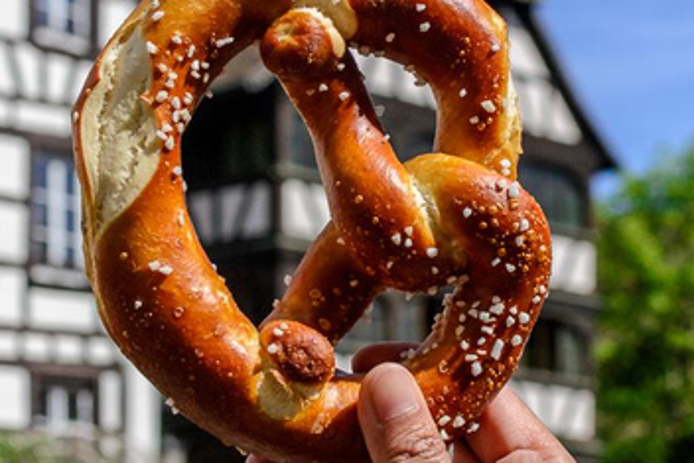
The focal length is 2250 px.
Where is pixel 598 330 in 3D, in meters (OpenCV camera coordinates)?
(4.25, 1.67, 37.97)

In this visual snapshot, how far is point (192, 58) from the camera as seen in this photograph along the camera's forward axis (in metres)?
3.29

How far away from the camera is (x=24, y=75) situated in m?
23.0

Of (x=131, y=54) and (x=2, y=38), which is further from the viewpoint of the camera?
(x=2, y=38)

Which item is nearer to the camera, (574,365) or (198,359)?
(198,359)

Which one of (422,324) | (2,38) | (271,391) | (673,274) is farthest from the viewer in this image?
(673,274)

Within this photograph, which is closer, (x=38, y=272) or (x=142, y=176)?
(x=142, y=176)

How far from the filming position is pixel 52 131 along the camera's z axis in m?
23.1

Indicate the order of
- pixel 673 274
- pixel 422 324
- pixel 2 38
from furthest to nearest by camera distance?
pixel 673 274
pixel 422 324
pixel 2 38

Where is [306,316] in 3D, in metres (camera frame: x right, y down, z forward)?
(-0.06, 0.13, 3.45)

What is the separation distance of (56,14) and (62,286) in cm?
285

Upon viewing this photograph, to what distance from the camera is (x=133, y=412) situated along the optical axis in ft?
78.5

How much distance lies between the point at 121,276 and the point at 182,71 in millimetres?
318

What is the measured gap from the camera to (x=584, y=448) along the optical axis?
102ft

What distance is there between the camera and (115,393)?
2373 centimetres

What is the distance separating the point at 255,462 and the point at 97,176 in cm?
50

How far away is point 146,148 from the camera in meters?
3.20

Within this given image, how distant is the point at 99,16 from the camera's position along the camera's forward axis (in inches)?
935

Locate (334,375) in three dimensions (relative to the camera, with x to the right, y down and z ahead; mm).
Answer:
(-19, 209, 3257)

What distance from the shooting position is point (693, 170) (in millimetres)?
38922

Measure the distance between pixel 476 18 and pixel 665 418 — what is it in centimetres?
3422

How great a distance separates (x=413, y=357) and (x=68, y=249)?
798 inches

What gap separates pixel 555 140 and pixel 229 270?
19.5 feet
